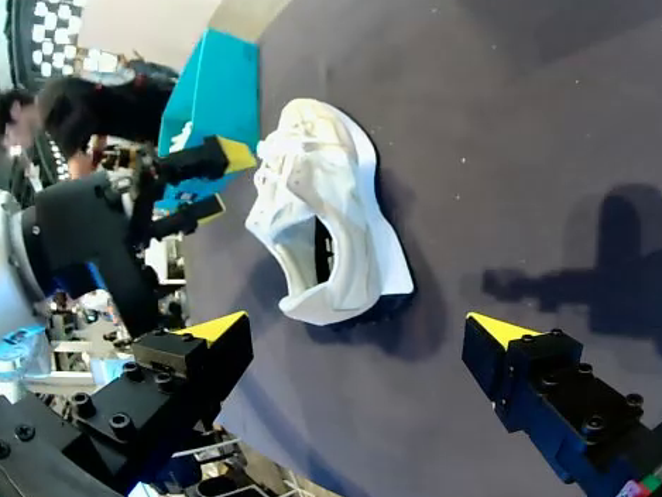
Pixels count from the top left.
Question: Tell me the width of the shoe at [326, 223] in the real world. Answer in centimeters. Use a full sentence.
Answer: Edge to edge, the shoe at [326, 223] spans 13.8 centimeters.

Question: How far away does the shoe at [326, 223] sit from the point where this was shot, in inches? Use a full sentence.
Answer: In this image, the depth of the shoe at [326, 223] is roughly 10.0 inches.

